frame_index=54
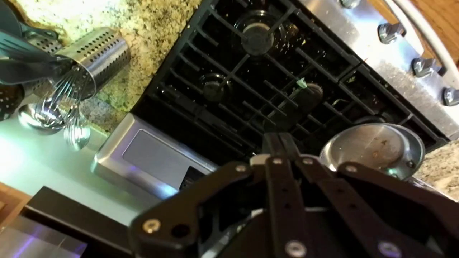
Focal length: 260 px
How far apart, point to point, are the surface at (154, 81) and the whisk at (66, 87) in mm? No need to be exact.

Roughly 225 millimeters.

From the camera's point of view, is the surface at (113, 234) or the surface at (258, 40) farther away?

The surface at (258, 40) sits farther back.

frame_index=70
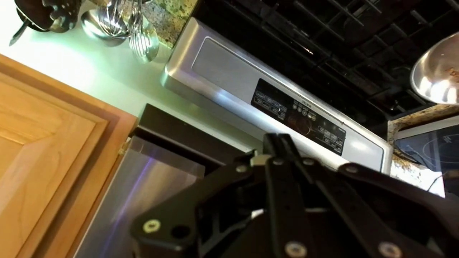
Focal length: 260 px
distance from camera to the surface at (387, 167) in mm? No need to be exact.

866 millimeters, roughly.

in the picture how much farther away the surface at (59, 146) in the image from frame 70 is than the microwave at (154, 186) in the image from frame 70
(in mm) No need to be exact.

43 millimeters behind.

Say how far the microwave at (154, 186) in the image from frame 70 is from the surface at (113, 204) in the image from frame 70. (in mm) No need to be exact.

About 35 millimeters.

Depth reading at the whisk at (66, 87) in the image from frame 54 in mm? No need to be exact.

It's 621 millimeters away.

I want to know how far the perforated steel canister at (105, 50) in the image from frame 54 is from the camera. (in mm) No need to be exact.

Around 657 millimeters.

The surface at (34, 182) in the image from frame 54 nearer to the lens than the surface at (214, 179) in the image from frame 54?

No.

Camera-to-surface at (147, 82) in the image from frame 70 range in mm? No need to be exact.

Looks like 713 millimeters.

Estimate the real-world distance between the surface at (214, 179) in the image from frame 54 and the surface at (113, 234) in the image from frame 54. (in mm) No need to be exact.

Just about 261 millimeters.

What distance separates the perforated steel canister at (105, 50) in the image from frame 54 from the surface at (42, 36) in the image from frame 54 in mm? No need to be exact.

Looks like 234 millimeters.

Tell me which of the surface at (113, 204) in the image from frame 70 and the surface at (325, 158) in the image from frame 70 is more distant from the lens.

The surface at (325, 158) in the image from frame 70 is more distant.

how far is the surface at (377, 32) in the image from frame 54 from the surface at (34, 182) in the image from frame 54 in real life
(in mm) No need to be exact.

Around 899 millimeters.

